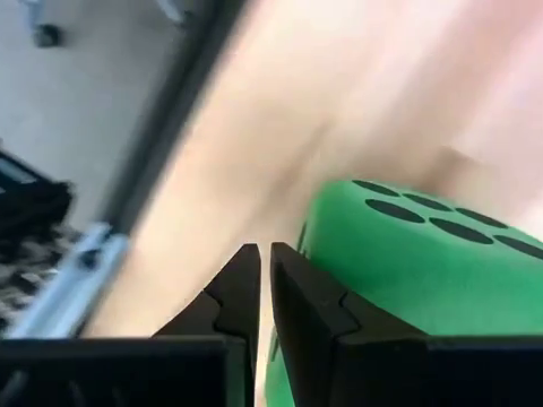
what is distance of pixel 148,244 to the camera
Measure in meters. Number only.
0.173
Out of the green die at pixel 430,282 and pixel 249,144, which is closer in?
green die at pixel 430,282
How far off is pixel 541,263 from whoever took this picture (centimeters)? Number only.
9.4
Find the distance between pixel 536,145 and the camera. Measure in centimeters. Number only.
14.8
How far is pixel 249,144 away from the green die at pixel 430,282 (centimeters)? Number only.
9.5
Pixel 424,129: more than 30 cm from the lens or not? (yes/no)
no
